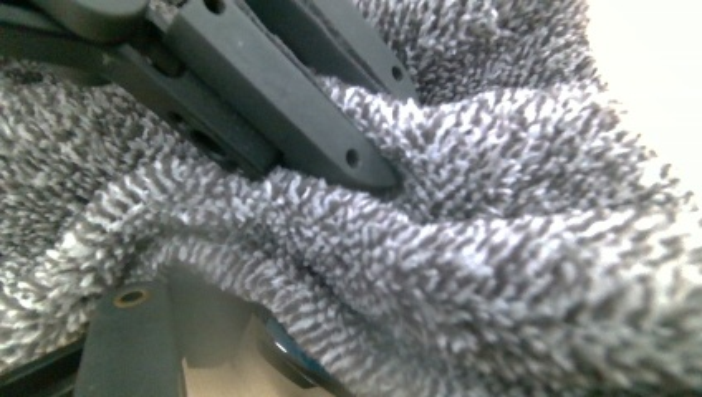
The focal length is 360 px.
The spot at (171, 374) has a depth from the camera of 4.6 centimeters.
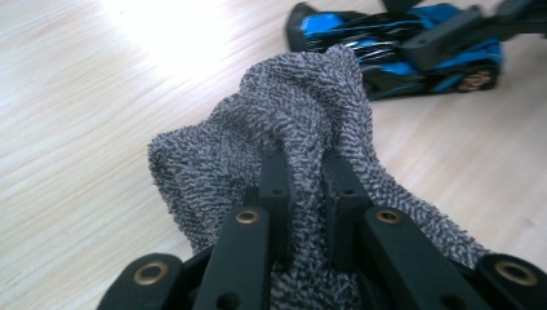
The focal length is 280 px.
The spot at (472, 171) has a depth from the camera of 16.5 centimeters.
